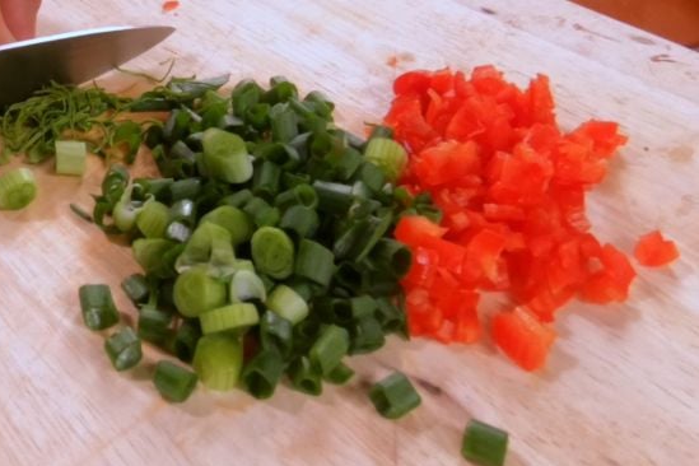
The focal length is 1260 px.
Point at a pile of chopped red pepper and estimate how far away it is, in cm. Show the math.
Pixel: (504, 209)
Endpoints: (458, 71), (543, 364)
Span in the image = √((543 - 458)² + (364 - 71)²) = 305 px
Real span ≈ 7.5 cm
Distance from the camera = focal length · real span / span in the image = 1260 · 7.5 / 305 = 31.0 cm
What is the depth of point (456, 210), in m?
0.313
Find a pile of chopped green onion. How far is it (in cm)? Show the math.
Pixel: (261, 241)
Endpoints: (175, 80), (388, 416)
Span in the image = √((388 - 175)² + (416 - 80)²) = 398 px
Real span ≈ 9.5 cm
Distance from the camera = focal length · real span / span in the image = 1260 · 9.5 / 398 = 30.1 cm
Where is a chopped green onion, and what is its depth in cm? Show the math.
Pixel: (229, 318)
Endpoints: (201, 324), (257, 313)
Span in the image = √((257 - 201)² + (324 - 313)²) = 57 px
Real span ≈ 1.3 cm
Distance from the camera = focal length · real span / span in the image = 1260 · 1.3 / 57 = 28.7 cm
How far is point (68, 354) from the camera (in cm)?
29.3
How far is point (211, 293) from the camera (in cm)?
28.9
